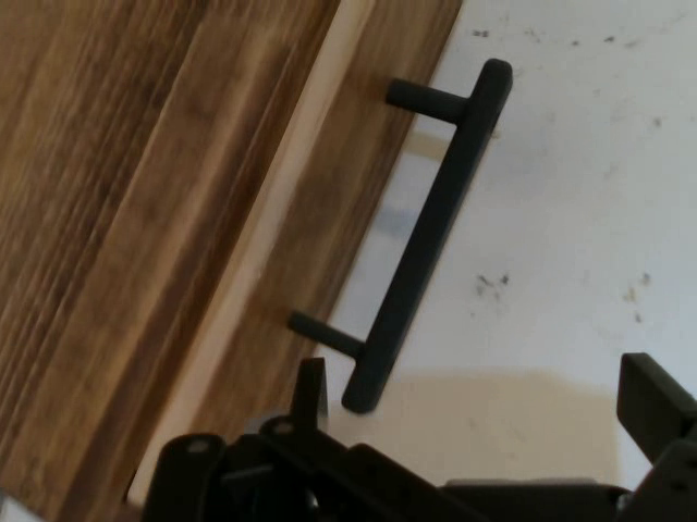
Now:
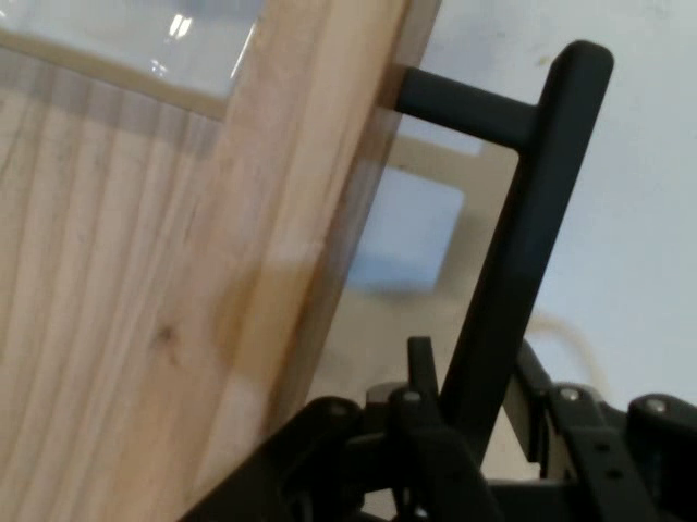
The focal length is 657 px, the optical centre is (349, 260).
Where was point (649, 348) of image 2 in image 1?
out of view
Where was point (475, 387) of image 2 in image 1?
out of view
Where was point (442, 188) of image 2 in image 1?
out of view
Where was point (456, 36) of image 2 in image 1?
out of view
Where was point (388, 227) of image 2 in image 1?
out of view
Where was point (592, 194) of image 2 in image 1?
out of view
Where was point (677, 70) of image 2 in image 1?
out of view
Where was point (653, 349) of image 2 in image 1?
out of view
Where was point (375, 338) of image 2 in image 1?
out of view
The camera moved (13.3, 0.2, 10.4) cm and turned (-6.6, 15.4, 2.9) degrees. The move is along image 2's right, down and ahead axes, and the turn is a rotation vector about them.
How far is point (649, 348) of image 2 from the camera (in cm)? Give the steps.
Same point in image 1: out of view, so can't triangulate
Depth ≈ 24.7 cm
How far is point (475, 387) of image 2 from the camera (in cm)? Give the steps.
Same point in image 1: out of view, so can't triangulate
Depth ≈ 15.7 cm
